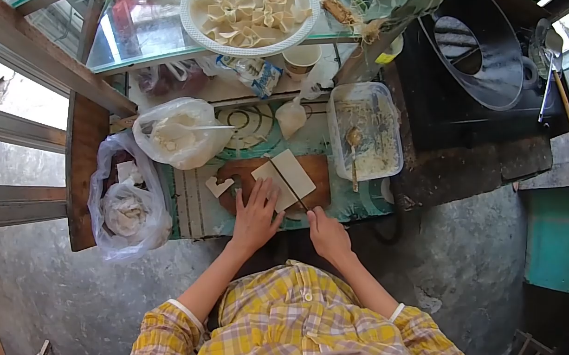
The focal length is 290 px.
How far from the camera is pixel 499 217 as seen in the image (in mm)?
1634

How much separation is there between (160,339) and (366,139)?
1.871 feet

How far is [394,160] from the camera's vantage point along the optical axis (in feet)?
1.924

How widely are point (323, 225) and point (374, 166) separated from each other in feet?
0.656

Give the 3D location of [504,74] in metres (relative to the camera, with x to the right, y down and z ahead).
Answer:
(0.590, -0.250, 0.549)

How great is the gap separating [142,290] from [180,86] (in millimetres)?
1205

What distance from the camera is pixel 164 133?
476mm

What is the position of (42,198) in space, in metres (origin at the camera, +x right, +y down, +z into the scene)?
(-0.430, 0.051, 0.376)

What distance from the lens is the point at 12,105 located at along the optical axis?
1.146 metres

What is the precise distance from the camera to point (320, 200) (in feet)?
1.958

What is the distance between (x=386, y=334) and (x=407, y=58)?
0.592 m

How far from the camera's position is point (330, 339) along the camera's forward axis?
28.1 centimetres

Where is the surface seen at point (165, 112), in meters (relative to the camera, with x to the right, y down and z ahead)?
(-0.195, -0.104, 0.430)

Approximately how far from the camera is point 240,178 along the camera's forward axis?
581 mm

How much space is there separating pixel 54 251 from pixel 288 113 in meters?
1.564

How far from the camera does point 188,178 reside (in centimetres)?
58.1

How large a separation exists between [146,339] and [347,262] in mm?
343

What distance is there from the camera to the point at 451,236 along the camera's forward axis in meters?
1.542
